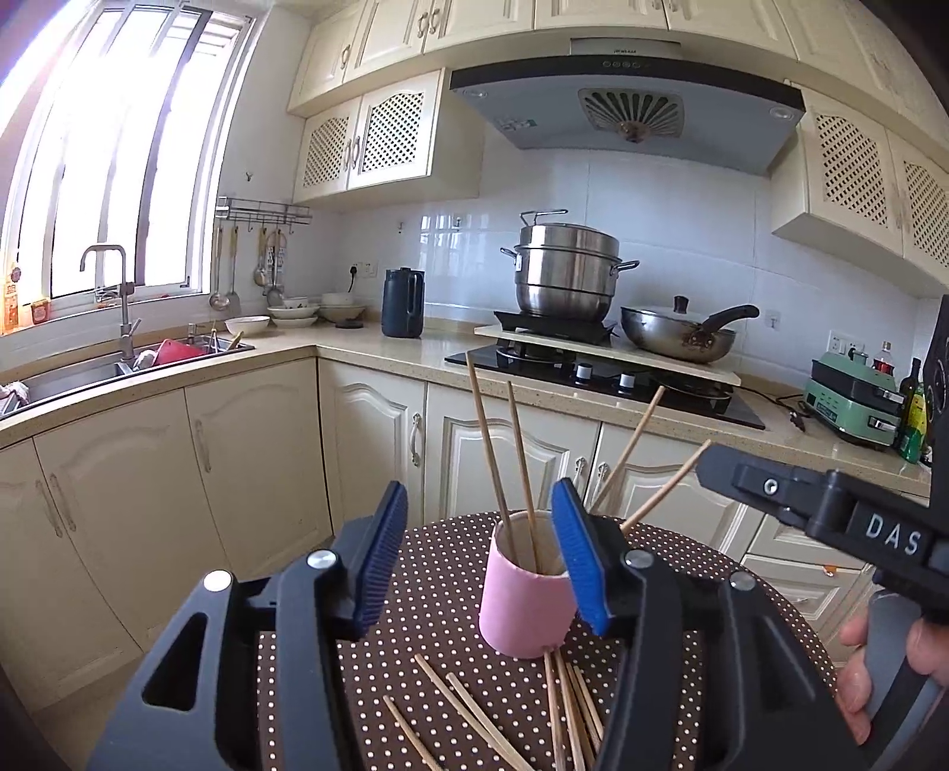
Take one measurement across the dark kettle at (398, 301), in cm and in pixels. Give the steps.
Physical size ~ 13.6 cm
Edge pixels: (382, 301), (423, 303)
Apparent size = sqrt((423 - 382)**2 + (303 - 301)**2) = 41 px
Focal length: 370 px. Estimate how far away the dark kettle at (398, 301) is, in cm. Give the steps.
Distance = focal length * physical size / apparent size = 370 * 13.6 / 41 = 122.7 cm
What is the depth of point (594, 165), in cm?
103.1
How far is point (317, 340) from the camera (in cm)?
105.0
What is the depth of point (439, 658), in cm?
24.5
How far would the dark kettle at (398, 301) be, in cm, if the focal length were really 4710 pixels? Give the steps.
Distance = focal length * physical size / apparent size = 4710 * 13.6 / 41 = 1562.3 cm
